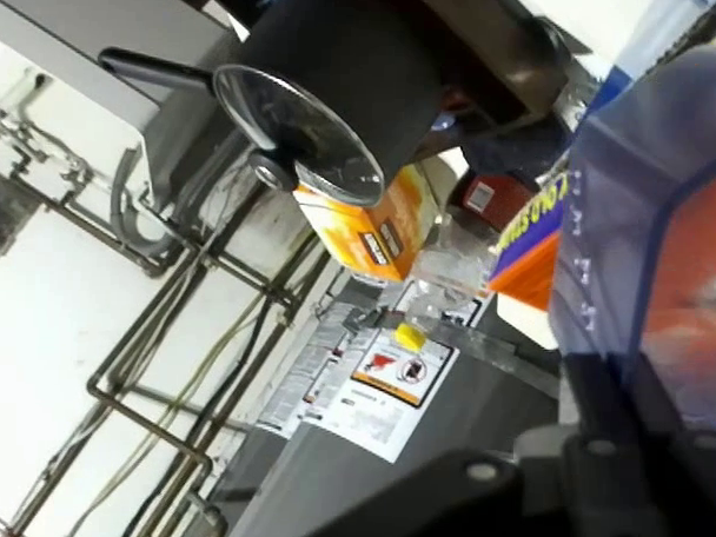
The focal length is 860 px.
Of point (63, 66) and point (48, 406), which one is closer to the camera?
point (63, 66)

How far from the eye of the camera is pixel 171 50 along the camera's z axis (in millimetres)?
1948

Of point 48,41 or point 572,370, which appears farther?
point 48,41

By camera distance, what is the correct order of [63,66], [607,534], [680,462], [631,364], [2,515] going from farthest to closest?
[2,515], [63,66], [631,364], [680,462], [607,534]

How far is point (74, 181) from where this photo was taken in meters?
2.30

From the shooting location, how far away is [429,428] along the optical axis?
1.34m

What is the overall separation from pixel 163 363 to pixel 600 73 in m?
1.72

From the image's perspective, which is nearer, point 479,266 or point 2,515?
point 479,266

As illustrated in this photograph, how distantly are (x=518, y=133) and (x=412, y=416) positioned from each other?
23.13 inches

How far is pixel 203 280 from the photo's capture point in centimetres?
235.4

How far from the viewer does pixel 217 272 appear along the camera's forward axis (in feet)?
7.76

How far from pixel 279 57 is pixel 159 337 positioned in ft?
5.36

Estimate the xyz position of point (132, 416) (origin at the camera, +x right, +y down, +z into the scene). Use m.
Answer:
(-0.552, 0.368, 2.203)

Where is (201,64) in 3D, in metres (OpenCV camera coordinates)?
(-0.336, -0.447, 1.969)

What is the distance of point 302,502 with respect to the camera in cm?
137.2

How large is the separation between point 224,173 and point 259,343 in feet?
1.52

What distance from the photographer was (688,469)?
117mm

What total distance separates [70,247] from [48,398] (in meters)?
0.39

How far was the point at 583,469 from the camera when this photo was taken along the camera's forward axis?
0.385ft

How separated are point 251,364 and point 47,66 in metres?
0.90

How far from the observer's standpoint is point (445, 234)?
1.04 metres

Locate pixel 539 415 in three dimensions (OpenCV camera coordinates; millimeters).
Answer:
(300, 242, 1389)

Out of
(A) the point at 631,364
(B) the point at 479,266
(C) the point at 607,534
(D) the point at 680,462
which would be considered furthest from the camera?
(B) the point at 479,266
